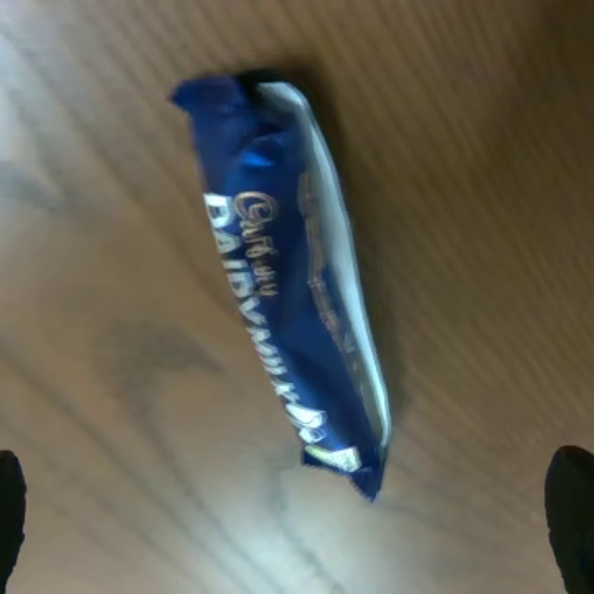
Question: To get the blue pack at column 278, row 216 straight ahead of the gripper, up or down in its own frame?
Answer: Up

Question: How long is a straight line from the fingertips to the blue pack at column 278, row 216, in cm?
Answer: Approximately 7.2 cm

